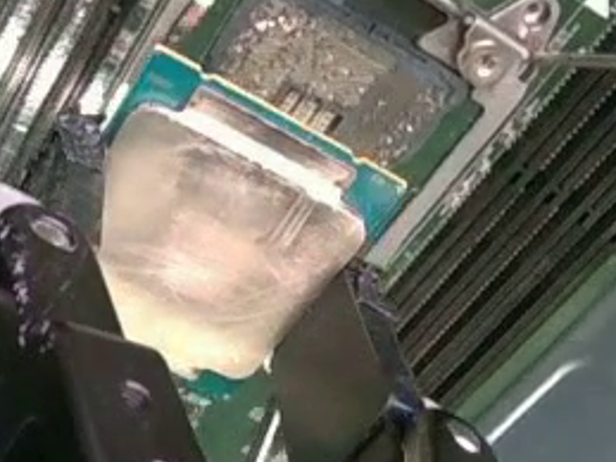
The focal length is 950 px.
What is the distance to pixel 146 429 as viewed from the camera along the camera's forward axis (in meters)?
0.081

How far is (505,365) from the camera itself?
0.251m

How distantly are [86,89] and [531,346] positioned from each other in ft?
0.421

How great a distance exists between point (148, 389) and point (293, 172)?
0.063 meters

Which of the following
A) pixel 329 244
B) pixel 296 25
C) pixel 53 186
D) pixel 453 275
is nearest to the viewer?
pixel 53 186

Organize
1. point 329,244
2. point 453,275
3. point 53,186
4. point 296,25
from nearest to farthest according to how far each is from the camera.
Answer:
point 53,186 → point 329,244 → point 296,25 → point 453,275

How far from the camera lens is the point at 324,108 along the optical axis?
0.676 feet

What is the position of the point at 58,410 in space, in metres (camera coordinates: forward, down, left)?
(0.081, 0.016, 0.022)

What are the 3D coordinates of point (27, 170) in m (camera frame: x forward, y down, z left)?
(0.204, -0.014, 0.062)

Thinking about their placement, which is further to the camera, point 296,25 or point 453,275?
point 453,275

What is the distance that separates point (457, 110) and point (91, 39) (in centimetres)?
7.9

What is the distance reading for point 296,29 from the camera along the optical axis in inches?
7.67

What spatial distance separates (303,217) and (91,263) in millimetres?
45

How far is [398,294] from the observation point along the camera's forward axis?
0.764 ft

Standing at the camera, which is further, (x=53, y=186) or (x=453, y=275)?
(x=453, y=275)

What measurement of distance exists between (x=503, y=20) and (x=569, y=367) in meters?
0.091

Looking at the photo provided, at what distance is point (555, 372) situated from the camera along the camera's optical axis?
0.249 meters

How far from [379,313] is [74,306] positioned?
60mm

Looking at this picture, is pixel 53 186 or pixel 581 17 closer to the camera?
pixel 53 186

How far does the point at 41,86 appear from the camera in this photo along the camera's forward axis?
0.195 metres

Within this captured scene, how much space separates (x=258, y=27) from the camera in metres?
0.193

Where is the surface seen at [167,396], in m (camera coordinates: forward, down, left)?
(0.088, 0.016, 0.013)

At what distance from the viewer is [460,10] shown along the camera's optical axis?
0.194 m
